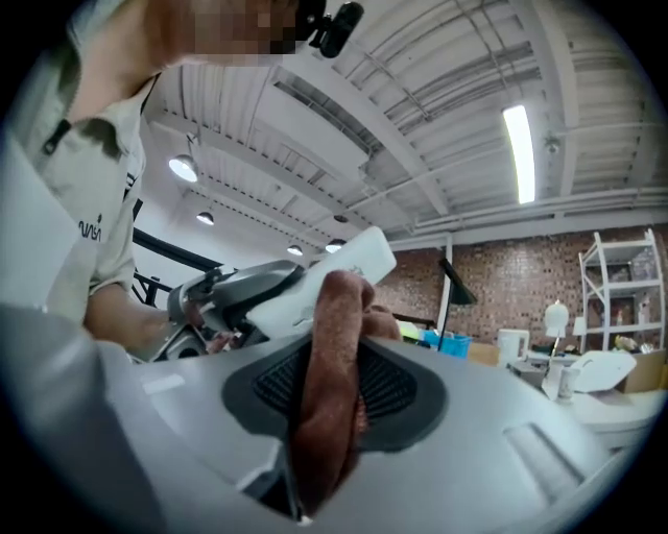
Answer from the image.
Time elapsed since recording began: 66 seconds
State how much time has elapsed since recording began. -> 66 seconds
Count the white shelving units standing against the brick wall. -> There is one white shelving unit.
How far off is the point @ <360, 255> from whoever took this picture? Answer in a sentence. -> The range from the camera to the point @ <360, 255> is 0.13 m.
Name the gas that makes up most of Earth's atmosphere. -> Nitrogen makes up most of Earth's atmosphere.
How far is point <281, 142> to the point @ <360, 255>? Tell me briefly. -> Straight-line distance, point <281, 142> to the point @ <360, 255>: 2.62 m.
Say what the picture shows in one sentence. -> It shows a close-up fisheye view of a grey device and a brown object, with a person in a light jacket at the left and a brick-walled workspace behind.
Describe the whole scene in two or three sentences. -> A wide, fisheye view looks past a grey device with a dark ribbed part and a brown object in front of it, while a person in a light jacket leans in from the left. A smooth white object is near the middle. Behind them is a room with a white beamed ceiling, hanging lights, a brick wall, white shelves and a cluttered table.
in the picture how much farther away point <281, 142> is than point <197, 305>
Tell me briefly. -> Relative to point <197, 305>, point <281, 142> is further back by 1.80 m.
